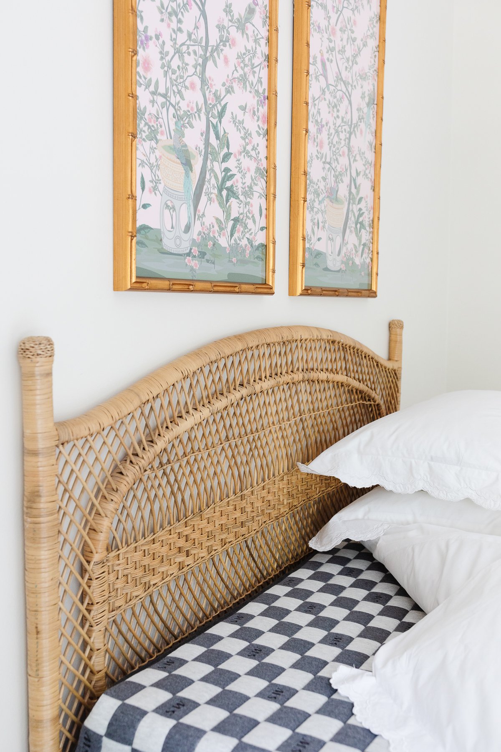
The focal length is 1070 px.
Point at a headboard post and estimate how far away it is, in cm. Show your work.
Pixel: (396, 350)
Edges: (395, 319), (399, 409)
Size in pixels = sqrt((399 - 395)^2 + (409 - 319)^2) = 90 px
True size: about 38.0 cm
Distance from the camera = focal length * true size / size in pixels = 1070 * 38.0 / 90 = 451.8 cm
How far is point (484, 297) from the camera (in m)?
5.298
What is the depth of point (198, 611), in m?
3.131
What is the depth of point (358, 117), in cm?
402.9
